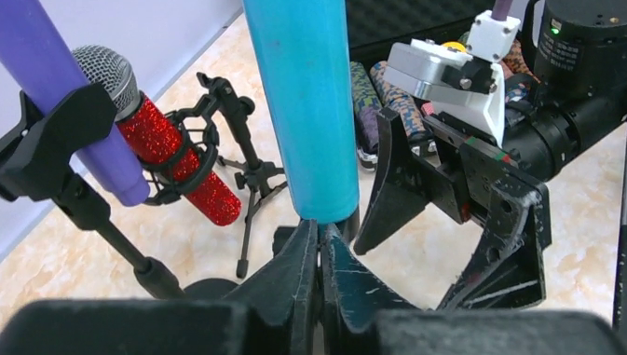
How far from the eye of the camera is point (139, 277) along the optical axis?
32.5 centimetres

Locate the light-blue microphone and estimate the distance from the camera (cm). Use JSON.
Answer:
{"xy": [306, 88], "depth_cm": 13.0}

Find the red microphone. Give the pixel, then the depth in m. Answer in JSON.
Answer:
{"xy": [158, 135], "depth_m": 0.335}

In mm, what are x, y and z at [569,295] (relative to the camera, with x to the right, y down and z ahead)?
(259, 119, 400)

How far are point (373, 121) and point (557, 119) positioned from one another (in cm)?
29.2

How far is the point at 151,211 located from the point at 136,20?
34.6 cm

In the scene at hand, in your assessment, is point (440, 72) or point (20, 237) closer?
point (440, 72)

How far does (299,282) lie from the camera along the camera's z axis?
8.9cm

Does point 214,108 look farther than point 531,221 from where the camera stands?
Yes

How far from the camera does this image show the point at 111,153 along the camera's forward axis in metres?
0.269

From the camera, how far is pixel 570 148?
25.8 centimetres

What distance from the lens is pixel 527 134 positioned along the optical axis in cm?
25.3

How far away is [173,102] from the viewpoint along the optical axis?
28.05 inches

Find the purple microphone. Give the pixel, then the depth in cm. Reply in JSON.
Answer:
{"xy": [35, 69], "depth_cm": 22.0}

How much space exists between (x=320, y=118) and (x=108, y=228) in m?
0.208

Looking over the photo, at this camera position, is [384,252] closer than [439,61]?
No

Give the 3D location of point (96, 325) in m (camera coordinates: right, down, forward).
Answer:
(-0.018, 0.012, 0.032)

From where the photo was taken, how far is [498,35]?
0.211m

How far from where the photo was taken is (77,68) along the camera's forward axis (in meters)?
0.238

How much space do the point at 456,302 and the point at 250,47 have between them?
2.168 ft
